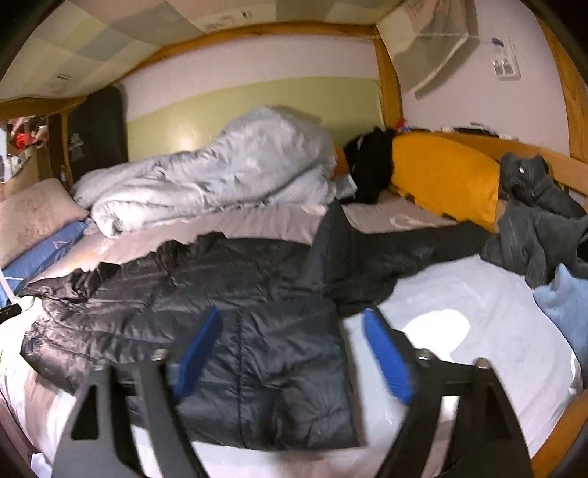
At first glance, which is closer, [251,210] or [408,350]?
[408,350]

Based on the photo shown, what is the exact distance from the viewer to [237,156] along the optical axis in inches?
29.26

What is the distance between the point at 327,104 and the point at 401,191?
61.4 centimetres

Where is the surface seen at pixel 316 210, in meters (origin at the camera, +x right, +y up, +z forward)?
(0.072, 0.109, 0.654)

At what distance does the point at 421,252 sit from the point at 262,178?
53.3 cm

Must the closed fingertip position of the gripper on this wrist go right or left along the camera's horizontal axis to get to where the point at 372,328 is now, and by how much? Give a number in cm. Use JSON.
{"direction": "right", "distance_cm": 3.8}

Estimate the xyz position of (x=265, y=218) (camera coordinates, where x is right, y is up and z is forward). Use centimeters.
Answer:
(-7.8, 8.8, 66.2)

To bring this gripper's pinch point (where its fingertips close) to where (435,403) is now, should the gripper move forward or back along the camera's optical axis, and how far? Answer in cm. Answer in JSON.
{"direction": "back", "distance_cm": 8.3}

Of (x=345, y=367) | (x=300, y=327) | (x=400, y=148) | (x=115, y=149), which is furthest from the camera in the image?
(x=115, y=149)

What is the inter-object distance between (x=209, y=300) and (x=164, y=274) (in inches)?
6.57

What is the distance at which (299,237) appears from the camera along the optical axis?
509 millimetres

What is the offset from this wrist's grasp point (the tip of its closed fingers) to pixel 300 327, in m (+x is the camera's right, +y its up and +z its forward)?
(0.006, -0.034, 0.062)

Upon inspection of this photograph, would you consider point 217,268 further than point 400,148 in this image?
No

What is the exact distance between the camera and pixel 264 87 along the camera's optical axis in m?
0.909

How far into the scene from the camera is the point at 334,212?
1.088 feet

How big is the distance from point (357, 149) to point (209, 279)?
2.704 feet

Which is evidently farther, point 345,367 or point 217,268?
point 217,268

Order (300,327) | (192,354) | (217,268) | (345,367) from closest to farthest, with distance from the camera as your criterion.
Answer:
(192,354)
(345,367)
(300,327)
(217,268)

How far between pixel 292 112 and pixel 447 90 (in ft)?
2.437

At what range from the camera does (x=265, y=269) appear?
36.4 cm

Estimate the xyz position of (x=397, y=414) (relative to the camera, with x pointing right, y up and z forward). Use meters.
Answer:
(0.090, -0.142, 0.138)

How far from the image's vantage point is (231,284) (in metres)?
0.333

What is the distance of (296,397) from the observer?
147mm

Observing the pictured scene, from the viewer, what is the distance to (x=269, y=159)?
0.683m

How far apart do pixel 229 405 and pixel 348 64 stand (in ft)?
4.464

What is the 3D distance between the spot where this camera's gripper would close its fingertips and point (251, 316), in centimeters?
9.9

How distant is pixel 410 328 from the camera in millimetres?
222
